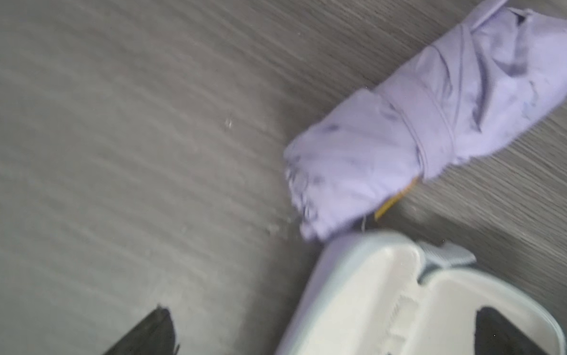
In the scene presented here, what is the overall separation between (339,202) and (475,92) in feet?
0.259

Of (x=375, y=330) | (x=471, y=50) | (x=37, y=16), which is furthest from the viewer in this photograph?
(x=375, y=330)

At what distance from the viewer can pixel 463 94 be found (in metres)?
0.137

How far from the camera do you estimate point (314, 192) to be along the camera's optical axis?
0.469 feet

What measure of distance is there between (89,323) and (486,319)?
19.8 cm

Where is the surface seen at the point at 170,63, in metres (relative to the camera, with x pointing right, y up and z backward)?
(-0.060, 0.059, -0.177)

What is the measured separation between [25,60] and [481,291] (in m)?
0.286

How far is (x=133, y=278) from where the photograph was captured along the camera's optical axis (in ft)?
0.634

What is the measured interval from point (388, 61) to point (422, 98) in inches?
2.04

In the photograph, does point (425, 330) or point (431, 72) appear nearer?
point (431, 72)

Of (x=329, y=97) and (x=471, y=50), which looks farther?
(x=329, y=97)

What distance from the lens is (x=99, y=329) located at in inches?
7.75

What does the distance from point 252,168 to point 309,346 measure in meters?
0.103

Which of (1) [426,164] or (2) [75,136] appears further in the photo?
(2) [75,136]

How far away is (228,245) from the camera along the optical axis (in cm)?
19.2

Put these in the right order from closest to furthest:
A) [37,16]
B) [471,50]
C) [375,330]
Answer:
[471,50] → [37,16] → [375,330]

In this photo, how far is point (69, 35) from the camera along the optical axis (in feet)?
0.573

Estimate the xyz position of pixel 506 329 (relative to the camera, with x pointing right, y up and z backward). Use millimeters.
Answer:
(56, -36, -78)

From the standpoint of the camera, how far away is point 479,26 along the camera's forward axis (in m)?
0.142

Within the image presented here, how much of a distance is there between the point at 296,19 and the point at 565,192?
207 mm

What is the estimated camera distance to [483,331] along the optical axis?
87 mm

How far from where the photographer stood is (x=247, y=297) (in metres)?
0.197

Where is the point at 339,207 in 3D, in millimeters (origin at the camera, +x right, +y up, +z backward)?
(26, -12, -145)
